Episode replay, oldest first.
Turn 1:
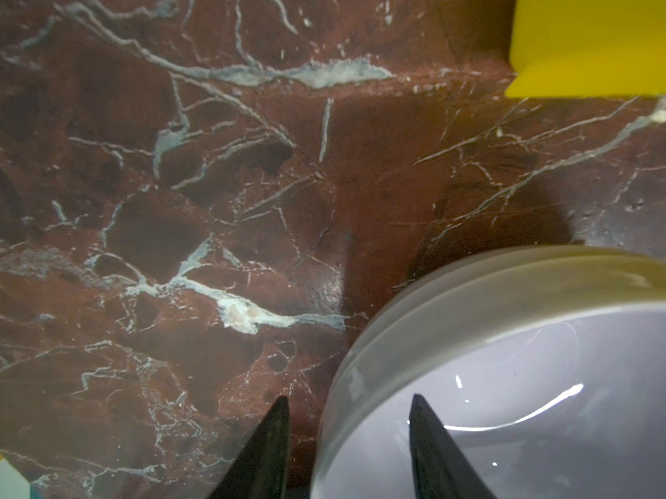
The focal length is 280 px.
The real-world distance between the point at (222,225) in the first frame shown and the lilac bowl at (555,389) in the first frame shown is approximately 17.1 centimeters.
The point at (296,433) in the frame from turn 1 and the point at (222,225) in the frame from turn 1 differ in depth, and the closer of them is the point at (222,225) in the frame from turn 1.
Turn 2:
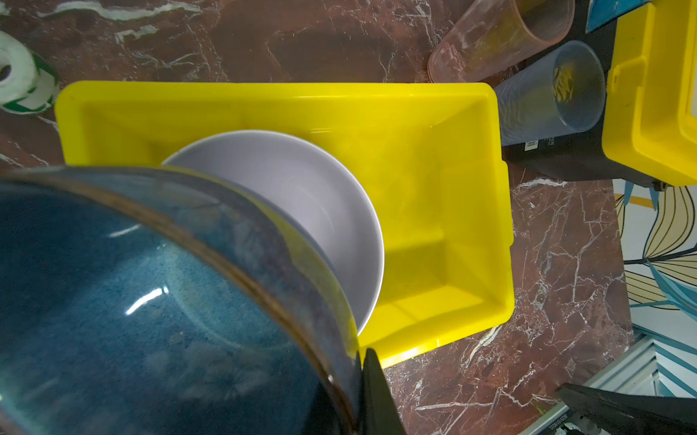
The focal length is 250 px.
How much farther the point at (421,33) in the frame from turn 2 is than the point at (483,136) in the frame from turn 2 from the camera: 7.2 centimeters.
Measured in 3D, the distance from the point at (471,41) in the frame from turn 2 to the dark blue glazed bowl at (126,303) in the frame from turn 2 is 36.1 centimeters.
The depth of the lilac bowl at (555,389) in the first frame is 12.6 centimeters.
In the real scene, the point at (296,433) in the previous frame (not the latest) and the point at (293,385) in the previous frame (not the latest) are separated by 4.0 centimeters, point to point.
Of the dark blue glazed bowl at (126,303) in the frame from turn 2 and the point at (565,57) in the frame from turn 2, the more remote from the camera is the point at (565,57) in the frame from turn 2.
